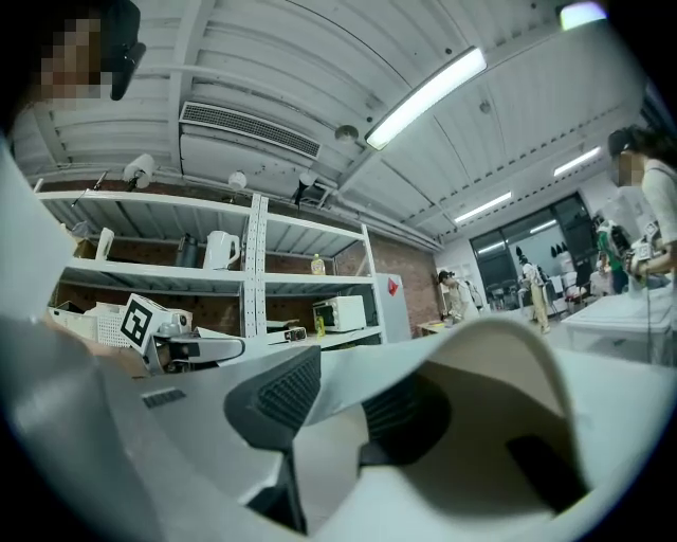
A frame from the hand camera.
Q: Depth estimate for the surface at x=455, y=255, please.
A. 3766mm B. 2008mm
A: A. 3766mm
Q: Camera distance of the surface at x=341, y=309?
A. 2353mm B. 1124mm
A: B. 1124mm
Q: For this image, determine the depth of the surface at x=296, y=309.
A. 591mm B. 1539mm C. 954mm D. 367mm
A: B. 1539mm
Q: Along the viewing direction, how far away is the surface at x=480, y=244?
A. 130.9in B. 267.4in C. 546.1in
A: A. 130.9in
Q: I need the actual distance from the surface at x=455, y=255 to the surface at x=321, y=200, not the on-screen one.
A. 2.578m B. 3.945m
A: B. 3.945m
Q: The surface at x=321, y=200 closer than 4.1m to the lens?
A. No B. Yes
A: B. Yes
